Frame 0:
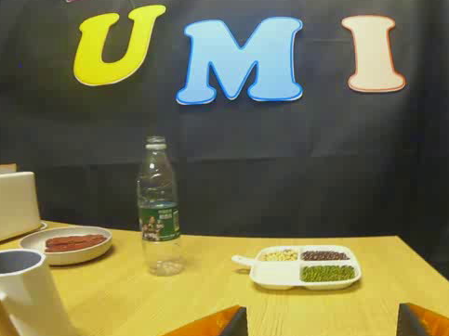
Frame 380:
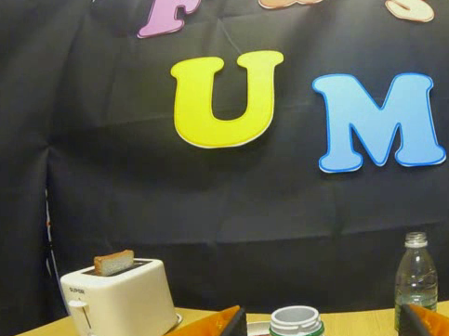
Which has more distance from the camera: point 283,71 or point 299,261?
Point 283,71.
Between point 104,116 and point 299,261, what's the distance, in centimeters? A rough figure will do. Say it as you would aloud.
Seventy-three centimetres.
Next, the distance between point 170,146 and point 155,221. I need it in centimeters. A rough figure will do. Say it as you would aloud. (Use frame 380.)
Twenty-two centimetres.
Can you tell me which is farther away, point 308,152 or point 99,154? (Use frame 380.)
Point 99,154.
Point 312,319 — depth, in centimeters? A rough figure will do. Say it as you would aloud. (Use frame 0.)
Twenty-eight centimetres.
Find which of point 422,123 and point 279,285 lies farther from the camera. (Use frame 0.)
Point 422,123.
